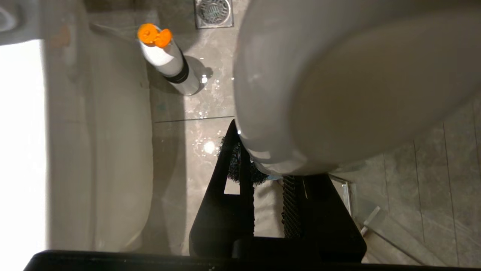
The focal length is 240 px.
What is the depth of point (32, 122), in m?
0.21
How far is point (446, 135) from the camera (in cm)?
59.0
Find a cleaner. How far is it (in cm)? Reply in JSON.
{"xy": [162, 53], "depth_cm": 39.2}
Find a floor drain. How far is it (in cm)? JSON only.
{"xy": [218, 14], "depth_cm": 65.5}
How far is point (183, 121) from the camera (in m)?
0.64
